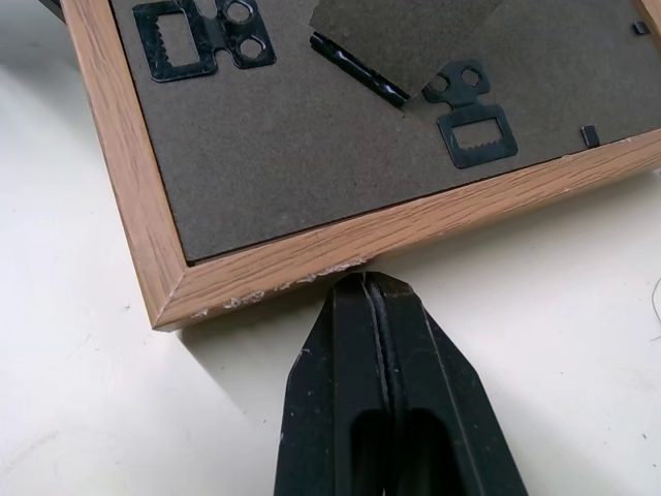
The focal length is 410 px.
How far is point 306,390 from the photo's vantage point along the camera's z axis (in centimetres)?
6.1

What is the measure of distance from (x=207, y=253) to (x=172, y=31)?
55 millimetres

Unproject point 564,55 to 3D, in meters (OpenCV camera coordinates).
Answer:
(0.075, -0.060, 0.126)

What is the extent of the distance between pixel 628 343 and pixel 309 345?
0.349 ft

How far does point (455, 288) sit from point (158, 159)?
0.084 m

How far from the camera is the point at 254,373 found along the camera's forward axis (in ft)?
0.326

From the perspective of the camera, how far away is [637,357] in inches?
4.65

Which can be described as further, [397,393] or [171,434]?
[171,434]

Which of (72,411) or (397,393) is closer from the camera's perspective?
(397,393)

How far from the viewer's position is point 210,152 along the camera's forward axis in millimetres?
89

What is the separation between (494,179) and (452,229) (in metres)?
0.020

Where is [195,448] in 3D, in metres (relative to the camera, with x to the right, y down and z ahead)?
(-0.030, 0.046, 0.092)

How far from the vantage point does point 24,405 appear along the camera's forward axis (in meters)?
0.091

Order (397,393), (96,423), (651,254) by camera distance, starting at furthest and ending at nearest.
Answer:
(651,254)
(96,423)
(397,393)

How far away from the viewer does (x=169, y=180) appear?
0.085 metres

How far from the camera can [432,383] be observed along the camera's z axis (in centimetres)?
6.1

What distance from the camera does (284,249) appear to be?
0.276 feet

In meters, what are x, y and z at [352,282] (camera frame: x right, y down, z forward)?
(0.005, 0.007, 0.077)

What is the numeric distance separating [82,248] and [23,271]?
0.015 m

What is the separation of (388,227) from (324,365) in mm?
38

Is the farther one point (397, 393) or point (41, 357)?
point (41, 357)

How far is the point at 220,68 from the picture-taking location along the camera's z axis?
0.095m

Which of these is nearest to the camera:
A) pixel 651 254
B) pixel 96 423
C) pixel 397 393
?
pixel 397 393
